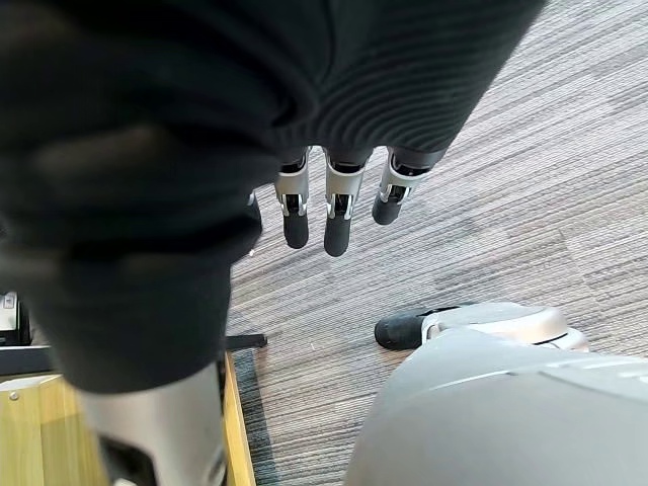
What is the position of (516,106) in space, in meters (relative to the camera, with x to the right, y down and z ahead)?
(0.352, -0.265, 0.534)

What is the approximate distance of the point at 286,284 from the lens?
660mm

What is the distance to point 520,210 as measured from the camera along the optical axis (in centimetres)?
51.0

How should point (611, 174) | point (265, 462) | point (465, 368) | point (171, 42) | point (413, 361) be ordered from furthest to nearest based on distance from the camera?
point (265, 462), point (611, 174), point (413, 361), point (465, 368), point (171, 42)

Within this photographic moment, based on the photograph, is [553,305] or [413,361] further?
[553,305]

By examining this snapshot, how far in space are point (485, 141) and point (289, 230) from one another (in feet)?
1.762

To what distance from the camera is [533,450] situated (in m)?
0.076

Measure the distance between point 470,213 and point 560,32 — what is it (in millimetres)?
351

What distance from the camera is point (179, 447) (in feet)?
0.197

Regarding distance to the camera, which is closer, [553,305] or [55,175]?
[55,175]

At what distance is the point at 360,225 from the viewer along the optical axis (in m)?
0.614

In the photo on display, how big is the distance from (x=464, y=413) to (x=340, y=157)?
89mm

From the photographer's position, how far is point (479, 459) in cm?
8.1

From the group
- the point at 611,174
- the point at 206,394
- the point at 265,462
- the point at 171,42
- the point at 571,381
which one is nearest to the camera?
the point at 171,42

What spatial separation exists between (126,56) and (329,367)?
24.08 inches

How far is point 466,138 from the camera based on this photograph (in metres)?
0.561

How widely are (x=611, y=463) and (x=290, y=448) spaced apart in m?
0.639

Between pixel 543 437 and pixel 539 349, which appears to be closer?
pixel 543 437

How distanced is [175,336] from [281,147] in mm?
41

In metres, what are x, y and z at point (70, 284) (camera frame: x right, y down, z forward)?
(-0.035, 0.004, 0.044)

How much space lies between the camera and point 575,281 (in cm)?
46.7

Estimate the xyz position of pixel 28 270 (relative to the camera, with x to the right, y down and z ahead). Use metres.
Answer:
(-0.040, 0.002, 0.043)

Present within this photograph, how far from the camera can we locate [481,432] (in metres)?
0.087
